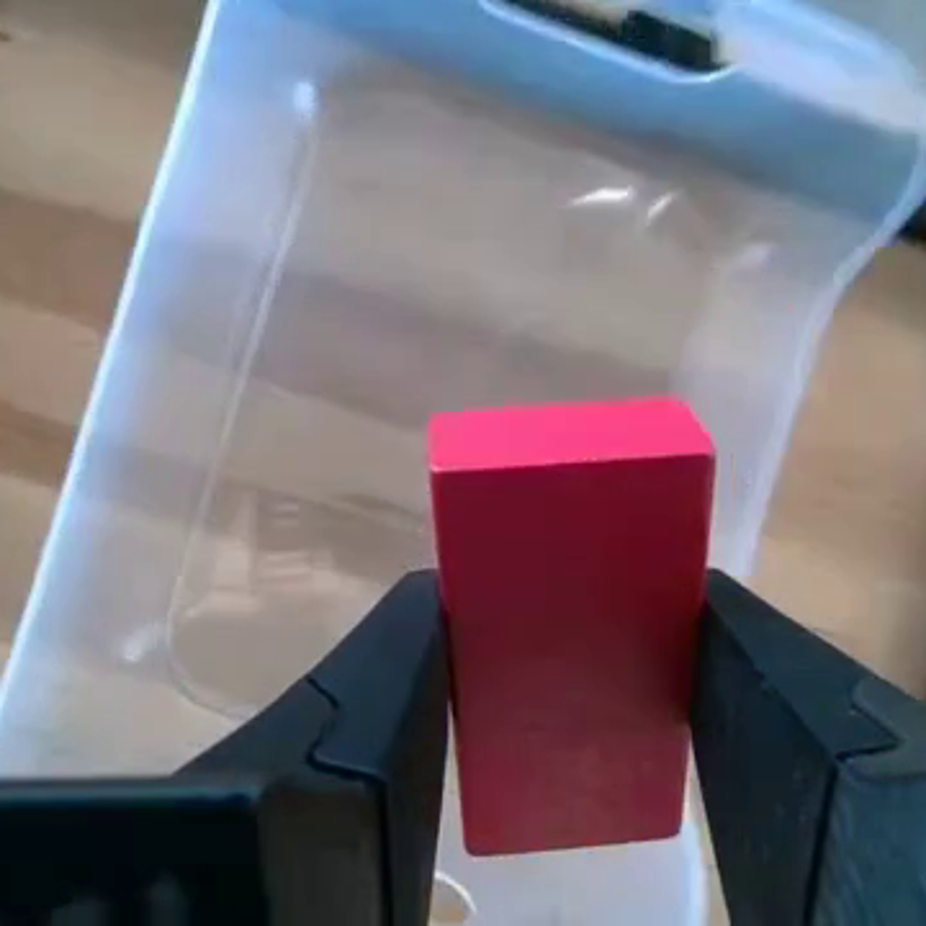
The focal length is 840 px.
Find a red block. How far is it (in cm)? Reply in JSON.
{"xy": [569, 484], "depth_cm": 8.6}
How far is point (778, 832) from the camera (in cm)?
7.1
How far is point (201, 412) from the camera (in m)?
0.23
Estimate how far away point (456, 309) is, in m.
0.24
